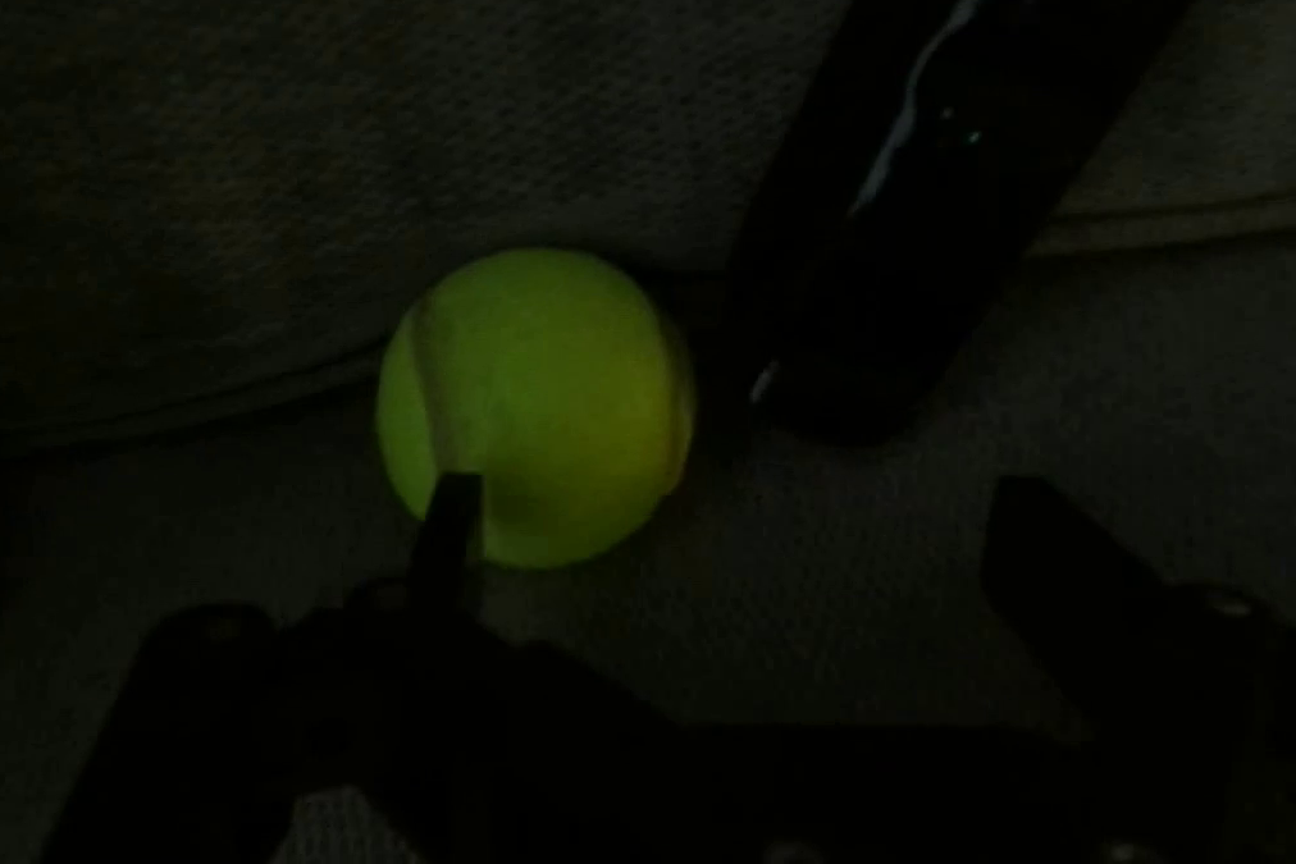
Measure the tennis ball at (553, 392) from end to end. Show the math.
True size ≈ 5.8 cm
Opposite edges: (412, 515), (654, 305)
Size in pixels = √((654 - 412)² + (515 - 305)²) = 320 px
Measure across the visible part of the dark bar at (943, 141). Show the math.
True size ≈ 4.6 cm
Opposite edges: (821, 61), (1050, 212)
Size in pixels = √((1050 - 821)² + (212 - 61)²) = 274 px
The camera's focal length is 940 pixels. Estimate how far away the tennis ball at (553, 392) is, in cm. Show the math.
Depth = focal length × true size / size in pixels = 940 × 5.8 / 320 = 17.0 cm
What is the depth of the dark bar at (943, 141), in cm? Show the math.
Depth = focal length × true size / size in pixels = 940 × 4.6 / 274 = 15.8 cm
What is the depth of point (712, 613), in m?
0.167
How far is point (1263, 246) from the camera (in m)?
0.191
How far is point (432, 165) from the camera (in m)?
0.171
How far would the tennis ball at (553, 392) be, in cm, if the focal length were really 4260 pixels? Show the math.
Depth = focal length × true size / size in pixels = 4260 × 5.8 / 320 = 77.2 cm
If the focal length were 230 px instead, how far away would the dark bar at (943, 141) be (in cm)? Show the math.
Depth = focal length × true size / size in pixels = 230 × 4.6 / 274 = 3.9 cm
